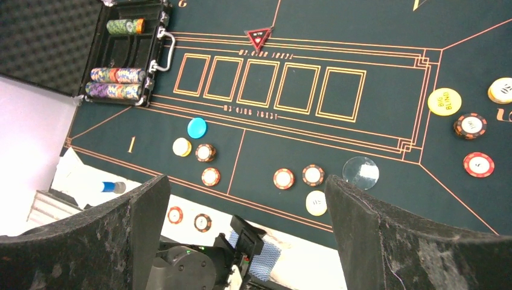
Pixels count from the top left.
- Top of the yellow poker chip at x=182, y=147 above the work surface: 1.6 cm.
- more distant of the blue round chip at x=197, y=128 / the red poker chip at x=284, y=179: The blue round chip.
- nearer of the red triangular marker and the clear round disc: The clear round disc.
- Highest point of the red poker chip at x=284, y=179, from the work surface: 1.7 cm.
